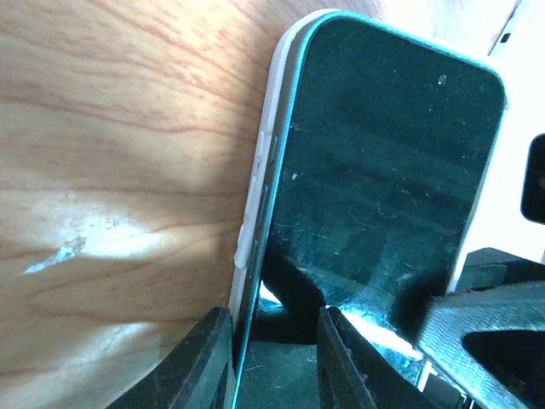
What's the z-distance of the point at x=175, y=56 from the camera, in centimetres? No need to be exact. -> 7 cm
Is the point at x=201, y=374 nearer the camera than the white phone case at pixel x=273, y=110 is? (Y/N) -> Y
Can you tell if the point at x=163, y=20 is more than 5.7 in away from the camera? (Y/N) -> N
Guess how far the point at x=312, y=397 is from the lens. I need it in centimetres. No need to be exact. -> 11 cm
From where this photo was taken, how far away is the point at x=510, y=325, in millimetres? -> 104 mm
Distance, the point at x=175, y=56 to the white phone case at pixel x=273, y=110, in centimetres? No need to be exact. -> 3 cm
